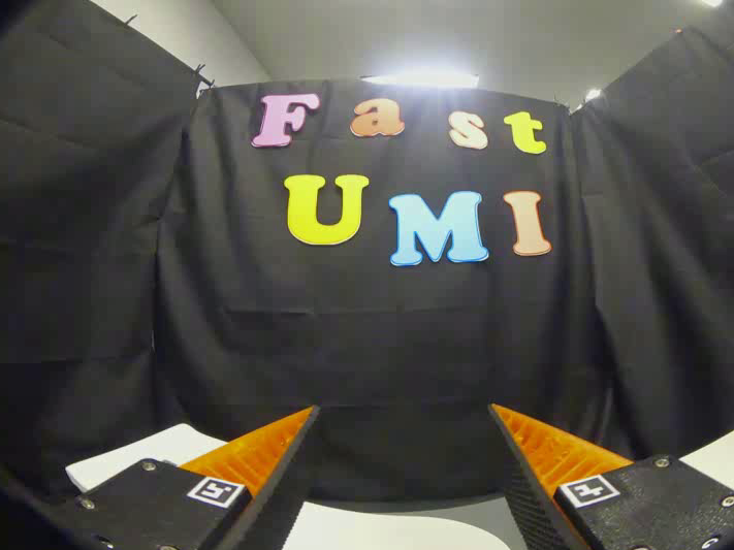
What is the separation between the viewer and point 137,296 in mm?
1000

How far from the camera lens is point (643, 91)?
2.823 ft

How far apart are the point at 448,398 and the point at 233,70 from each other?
3.447m

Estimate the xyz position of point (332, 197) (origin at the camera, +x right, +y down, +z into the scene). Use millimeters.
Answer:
(-140, -349, 1306)

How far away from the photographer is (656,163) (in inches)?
33.54

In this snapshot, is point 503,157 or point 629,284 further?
point 503,157

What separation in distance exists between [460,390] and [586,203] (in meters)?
1.023

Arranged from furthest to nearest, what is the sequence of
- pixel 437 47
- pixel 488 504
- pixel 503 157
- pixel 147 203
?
pixel 437 47 > pixel 503 157 > pixel 147 203 > pixel 488 504

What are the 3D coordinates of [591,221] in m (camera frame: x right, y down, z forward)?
(0.901, -0.252, 1.142)

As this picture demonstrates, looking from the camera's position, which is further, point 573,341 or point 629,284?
point 573,341

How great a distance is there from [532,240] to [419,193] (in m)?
0.508

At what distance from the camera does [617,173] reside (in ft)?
3.475

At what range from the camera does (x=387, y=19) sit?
2230 millimetres

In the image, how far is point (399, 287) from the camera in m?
1.209

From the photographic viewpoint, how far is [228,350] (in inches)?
44.00

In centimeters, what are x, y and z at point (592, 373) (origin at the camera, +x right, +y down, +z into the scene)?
(83.9, 44.0, 103.1)

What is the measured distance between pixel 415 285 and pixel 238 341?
2.225ft

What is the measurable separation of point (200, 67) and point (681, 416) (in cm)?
281.4

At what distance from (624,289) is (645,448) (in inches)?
26.26

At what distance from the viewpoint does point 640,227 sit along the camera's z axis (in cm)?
91.6

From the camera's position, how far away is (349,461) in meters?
1.037

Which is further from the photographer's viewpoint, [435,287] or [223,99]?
[223,99]

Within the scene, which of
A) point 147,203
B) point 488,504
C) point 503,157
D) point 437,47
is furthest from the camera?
point 437,47
